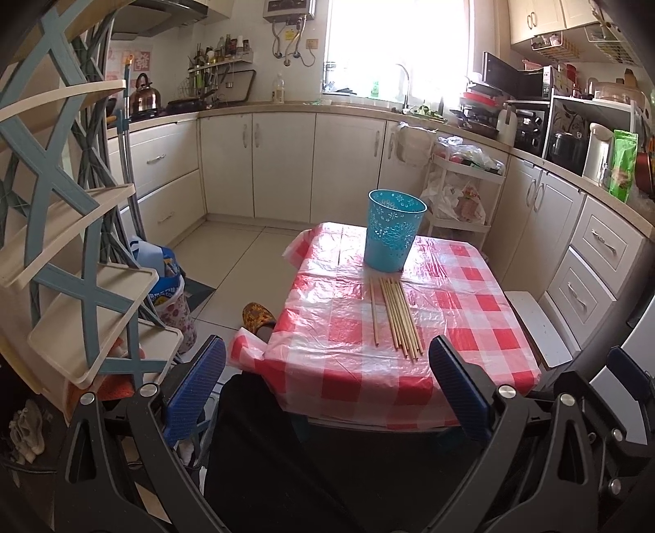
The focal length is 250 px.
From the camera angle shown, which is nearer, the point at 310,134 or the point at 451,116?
the point at 310,134

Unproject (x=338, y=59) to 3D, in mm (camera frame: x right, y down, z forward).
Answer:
(92, -1523, 1397)

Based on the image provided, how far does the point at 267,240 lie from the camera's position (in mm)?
1475

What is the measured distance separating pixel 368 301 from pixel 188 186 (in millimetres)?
1364

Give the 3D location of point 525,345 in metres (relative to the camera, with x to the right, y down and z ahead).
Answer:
(0.407, 0.161, 0.375)

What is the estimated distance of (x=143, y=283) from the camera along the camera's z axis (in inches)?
13.89

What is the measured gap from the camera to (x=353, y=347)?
0.382 metres

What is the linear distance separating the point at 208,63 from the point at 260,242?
1460 millimetres

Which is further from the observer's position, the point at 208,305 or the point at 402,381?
the point at 208,305

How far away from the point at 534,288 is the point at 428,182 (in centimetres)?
73.2

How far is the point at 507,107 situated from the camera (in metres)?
0.978

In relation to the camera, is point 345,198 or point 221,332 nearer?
point 221,332

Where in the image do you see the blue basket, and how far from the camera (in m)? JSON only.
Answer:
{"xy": [392, 235], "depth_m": 0.506}

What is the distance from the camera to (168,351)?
0.428 m

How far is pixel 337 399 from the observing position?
345 millimetres

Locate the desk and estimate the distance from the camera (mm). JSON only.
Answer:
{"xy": [470, 311], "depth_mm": 468}

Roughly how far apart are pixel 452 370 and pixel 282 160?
142.7 cm

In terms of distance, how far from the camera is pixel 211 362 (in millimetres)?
96

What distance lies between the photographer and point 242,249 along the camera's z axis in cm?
138.2
